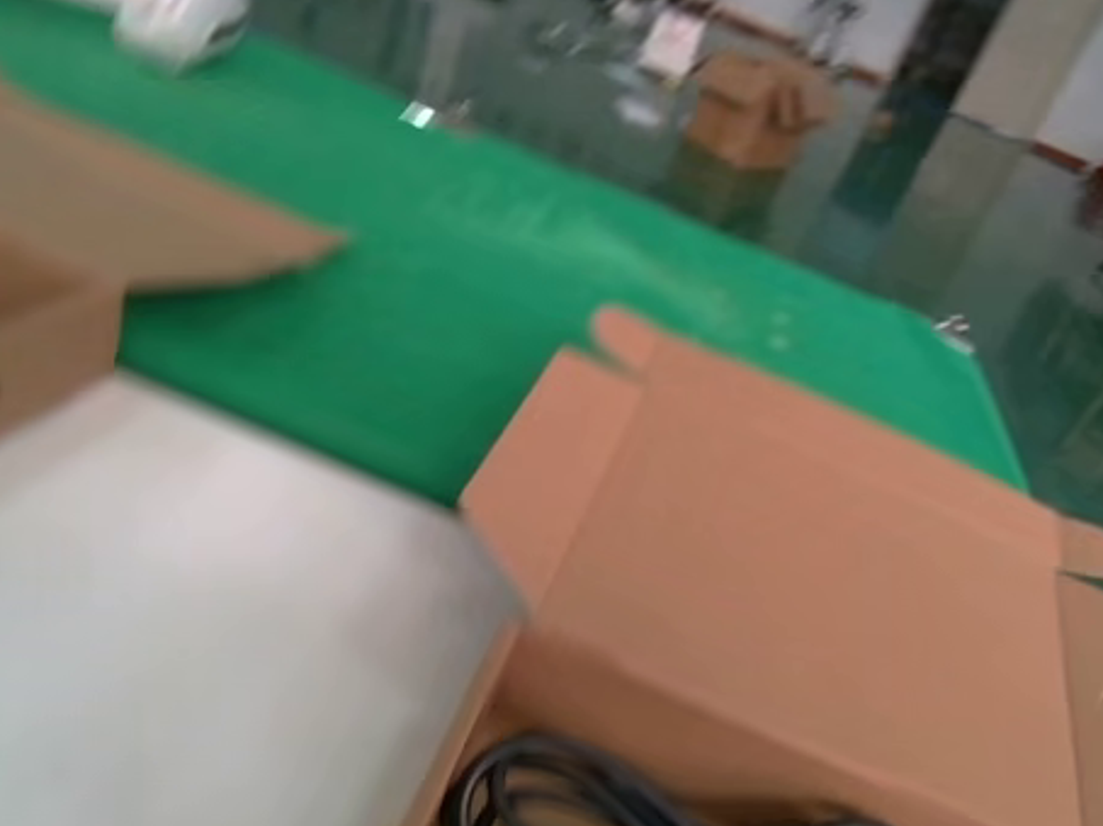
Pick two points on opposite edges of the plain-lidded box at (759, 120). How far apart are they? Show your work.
Physical size ≈ 48.9 cm
Edge pixels: (750, 169), (772, 60)
Apparent size = √((772 - 750)² + (169 - 60)²) = 111 px
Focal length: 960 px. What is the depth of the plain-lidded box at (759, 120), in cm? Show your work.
Distance = focal length × physical size / apparent size = 960 × 48.9 / 111 = 422.9 cm
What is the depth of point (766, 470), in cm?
47.0
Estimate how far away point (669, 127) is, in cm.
500.3
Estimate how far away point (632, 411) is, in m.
0.468
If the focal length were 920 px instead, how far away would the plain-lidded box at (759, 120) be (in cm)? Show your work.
Distance = focal length × physical size / apparent size = 920 × 48.9 / 111 = 405.3 cm
